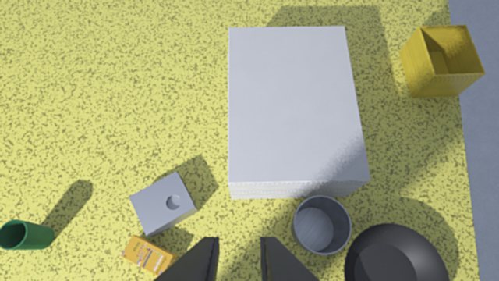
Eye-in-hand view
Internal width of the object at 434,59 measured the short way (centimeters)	7.0 centimeters
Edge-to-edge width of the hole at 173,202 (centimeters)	1.9 centimeters
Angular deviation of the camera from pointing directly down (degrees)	21 deg
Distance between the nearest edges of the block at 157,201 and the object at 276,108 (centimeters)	4.6 centimeters
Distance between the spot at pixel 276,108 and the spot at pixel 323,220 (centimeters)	16.4 centimeters
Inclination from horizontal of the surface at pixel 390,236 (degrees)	50 deg
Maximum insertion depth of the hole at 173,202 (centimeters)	0.7 centimeters
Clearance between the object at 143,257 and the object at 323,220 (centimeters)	14.7 centimeters
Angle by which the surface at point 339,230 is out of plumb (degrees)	5 deg
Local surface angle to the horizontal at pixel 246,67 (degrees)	0 deg
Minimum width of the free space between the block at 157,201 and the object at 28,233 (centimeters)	10.9 centimeters
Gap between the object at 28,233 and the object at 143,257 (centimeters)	9.9 centimeters
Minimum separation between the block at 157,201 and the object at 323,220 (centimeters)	12.1 centimeters
